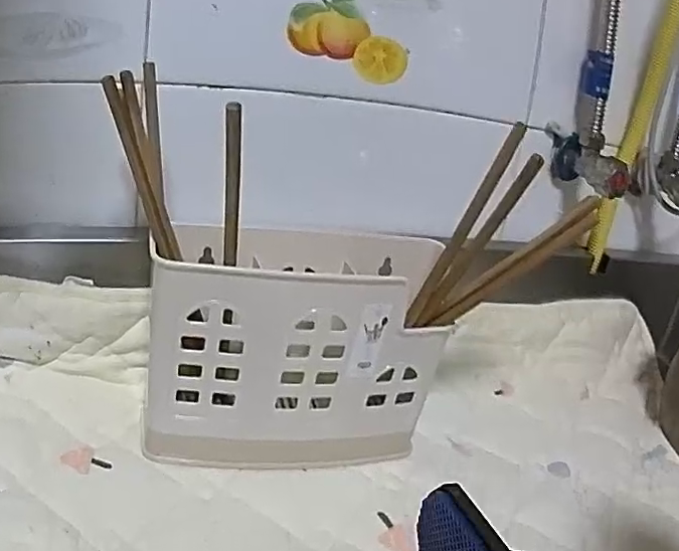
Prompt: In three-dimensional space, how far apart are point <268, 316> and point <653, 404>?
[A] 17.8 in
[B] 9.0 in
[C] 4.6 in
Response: A

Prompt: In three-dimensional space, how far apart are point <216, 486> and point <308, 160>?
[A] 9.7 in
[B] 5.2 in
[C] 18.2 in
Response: A

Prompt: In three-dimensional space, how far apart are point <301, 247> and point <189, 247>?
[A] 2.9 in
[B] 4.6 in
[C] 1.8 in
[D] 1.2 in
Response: A

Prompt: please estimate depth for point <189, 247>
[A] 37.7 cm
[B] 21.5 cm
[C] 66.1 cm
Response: A

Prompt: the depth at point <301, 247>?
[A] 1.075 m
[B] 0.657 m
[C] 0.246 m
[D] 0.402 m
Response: D

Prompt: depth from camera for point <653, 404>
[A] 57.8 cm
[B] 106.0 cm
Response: A

